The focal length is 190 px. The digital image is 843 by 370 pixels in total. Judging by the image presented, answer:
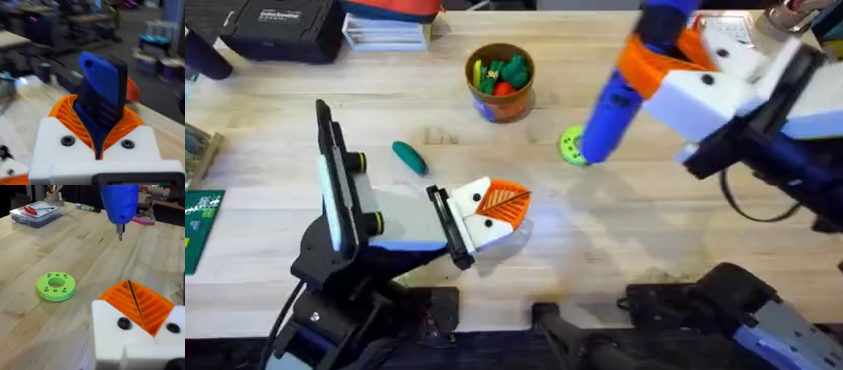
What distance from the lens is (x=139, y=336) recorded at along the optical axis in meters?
0.106

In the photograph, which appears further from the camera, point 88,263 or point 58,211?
point 58,211

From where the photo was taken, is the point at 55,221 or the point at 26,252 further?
the point at 55,221

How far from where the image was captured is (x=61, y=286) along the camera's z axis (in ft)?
1.432

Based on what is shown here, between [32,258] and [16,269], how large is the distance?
0.069 metres

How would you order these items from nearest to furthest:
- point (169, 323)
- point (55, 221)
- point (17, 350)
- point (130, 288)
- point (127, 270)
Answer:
point (169, 323) → point (130, 288) → point (17, 350) → point (127, 270) → point (55, 221)

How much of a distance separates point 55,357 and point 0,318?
13.4cm

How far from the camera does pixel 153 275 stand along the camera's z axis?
0.528 meters

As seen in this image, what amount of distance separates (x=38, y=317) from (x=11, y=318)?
5.0cm

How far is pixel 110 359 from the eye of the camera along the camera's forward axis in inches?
3.63

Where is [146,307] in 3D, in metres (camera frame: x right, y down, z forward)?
(0.038, 0.021, 0.136)

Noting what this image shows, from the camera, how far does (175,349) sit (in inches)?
3.53

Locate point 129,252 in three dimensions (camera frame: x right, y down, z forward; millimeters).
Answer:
(120, -83, 622)

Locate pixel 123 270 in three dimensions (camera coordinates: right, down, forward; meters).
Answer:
(0.086, -0.018, 0.527)

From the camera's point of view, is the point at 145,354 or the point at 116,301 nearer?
the point at 145,354

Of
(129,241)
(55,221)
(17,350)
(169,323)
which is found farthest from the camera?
(55,221)

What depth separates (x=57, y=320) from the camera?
0.358 m

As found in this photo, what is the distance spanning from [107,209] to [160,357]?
0.597ft

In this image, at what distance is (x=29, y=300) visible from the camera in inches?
15.43

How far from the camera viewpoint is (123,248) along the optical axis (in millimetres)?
638

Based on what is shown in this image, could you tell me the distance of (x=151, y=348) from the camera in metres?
0.089

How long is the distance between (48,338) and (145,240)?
532 mm

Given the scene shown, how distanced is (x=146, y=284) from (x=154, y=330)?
38.5 cm
